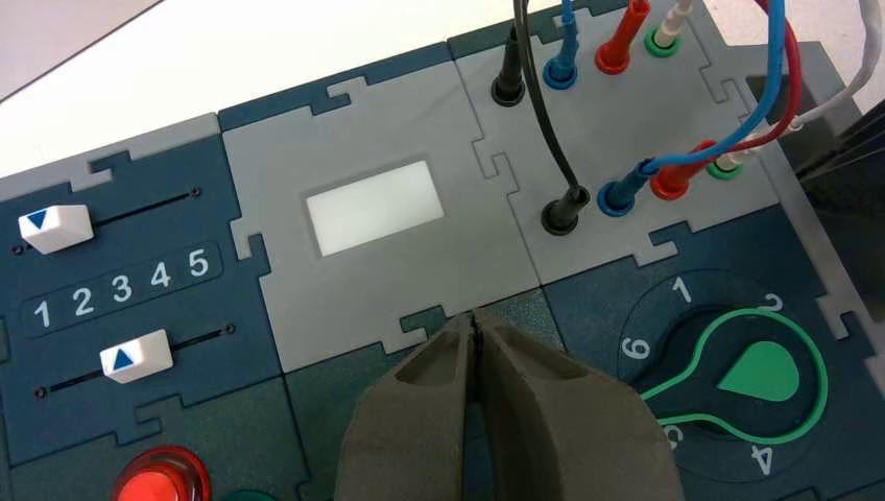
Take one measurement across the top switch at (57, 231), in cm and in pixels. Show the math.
Real size ≈ 1.6 cm
Edges: (49, 206), (63, 248)
Size in pixels = √((63 − 49)² + (248 − 206)²) = 44 px
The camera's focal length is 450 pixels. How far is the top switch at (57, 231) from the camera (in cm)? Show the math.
Distance from the camera = focal length × real size ÷ size in pixels = 450 × 1.6 ÷ 44 = 16.4 cm
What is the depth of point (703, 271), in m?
0.167
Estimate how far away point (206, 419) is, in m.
0.159
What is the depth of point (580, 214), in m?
0.172
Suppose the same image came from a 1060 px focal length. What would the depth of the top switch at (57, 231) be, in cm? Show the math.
Distance from the camera = focal length × real size ÷ size in pixels = 1060 × 1.6 ÷ 44 = 38.5 cm
